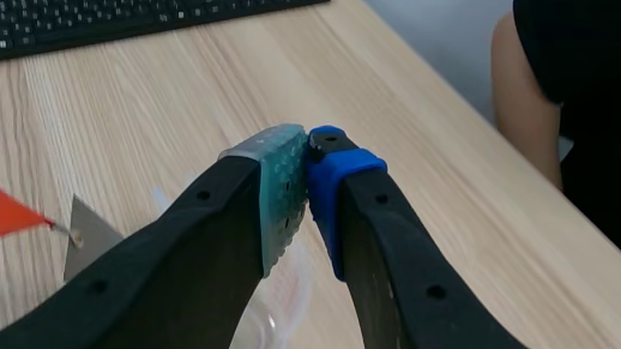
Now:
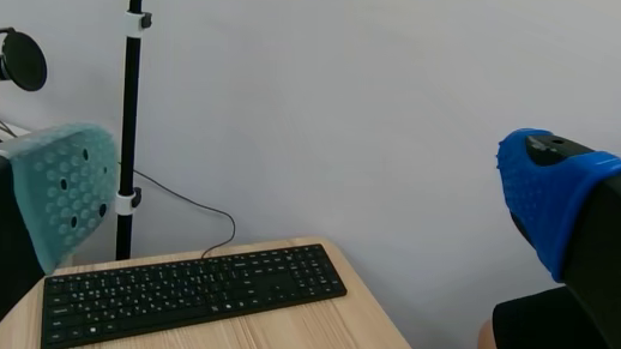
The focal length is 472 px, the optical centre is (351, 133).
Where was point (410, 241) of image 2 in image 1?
out of view
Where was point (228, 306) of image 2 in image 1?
[180, 15]
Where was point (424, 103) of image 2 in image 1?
out of view
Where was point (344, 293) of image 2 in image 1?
out of view
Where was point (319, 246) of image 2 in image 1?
out of view
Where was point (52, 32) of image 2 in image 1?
out of view
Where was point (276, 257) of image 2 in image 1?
out of view
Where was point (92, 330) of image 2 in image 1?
[2, 44]
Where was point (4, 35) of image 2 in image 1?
out of view
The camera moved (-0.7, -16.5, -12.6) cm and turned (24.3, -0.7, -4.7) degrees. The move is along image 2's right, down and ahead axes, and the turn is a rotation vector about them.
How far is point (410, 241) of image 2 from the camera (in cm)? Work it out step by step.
Match in image 1: out of view, so can't triangulate
Depth ≈ 84.5 cm
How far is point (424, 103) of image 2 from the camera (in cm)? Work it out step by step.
Match in image 1: out of view, so can't triangulate
Depth ≈ 76.7 cm
